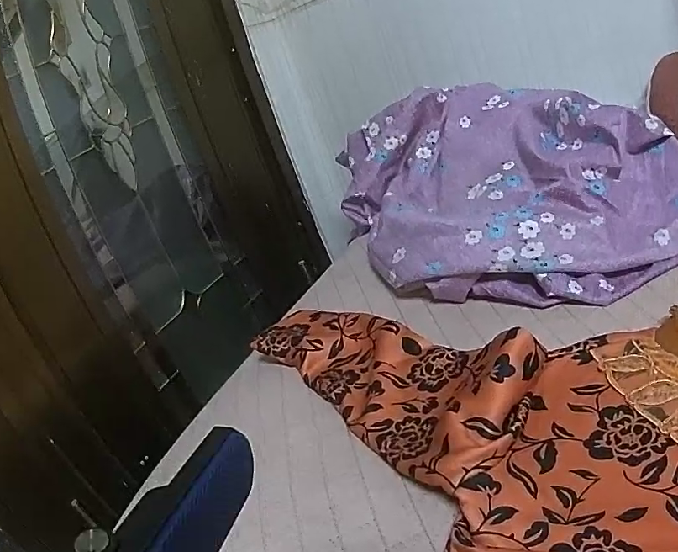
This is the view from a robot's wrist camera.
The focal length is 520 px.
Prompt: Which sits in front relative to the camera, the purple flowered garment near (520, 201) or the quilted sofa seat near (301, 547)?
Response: The quilted sofa seat, by the look of it.

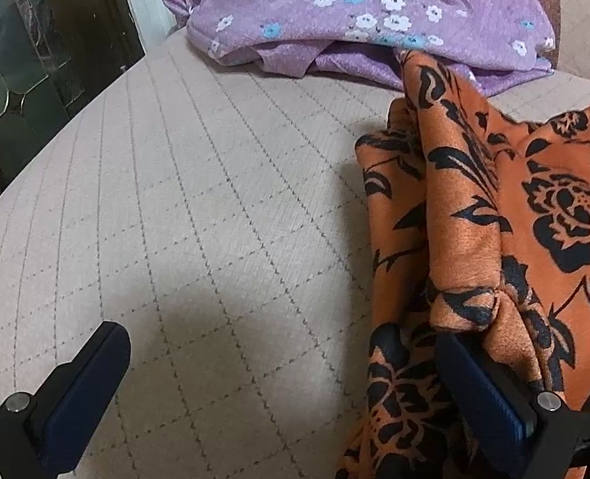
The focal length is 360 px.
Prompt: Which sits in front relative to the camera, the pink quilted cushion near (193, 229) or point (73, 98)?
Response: The pink quilted cushion near (193, 229), by the look of it.

